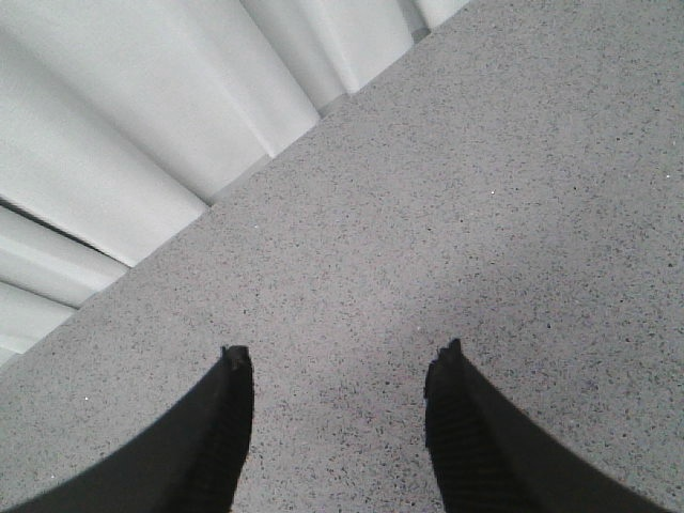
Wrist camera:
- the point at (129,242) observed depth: 537 millimetres.
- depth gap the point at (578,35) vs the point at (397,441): 109 millimetres.
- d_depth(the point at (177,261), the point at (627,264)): 142 millimetres.
